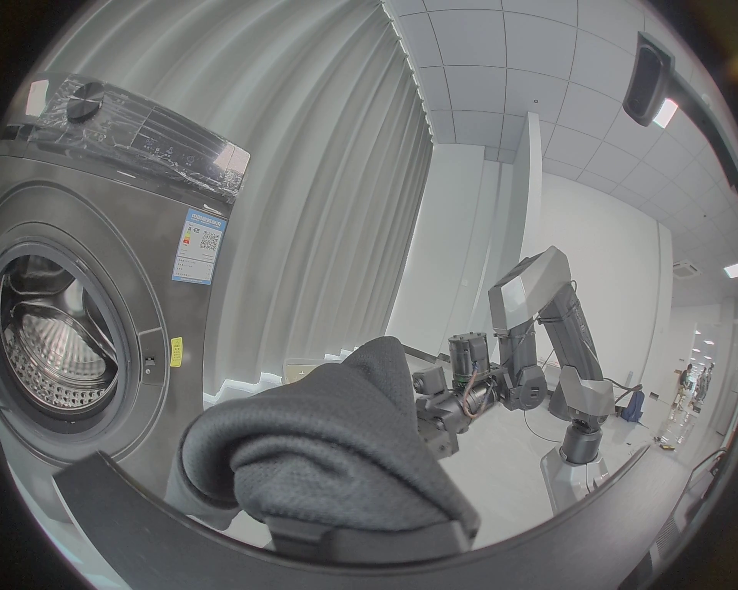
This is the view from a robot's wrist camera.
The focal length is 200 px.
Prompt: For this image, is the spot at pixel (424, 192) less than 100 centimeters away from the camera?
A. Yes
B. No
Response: B

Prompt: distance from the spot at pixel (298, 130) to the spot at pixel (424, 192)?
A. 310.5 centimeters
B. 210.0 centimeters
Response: B

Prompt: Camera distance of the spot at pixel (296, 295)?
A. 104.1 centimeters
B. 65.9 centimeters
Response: A

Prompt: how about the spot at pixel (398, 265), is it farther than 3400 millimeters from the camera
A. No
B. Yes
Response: A

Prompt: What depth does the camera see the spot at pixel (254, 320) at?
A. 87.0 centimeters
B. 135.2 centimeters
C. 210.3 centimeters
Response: A

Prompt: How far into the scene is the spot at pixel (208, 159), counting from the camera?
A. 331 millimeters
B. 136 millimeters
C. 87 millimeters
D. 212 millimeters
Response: D

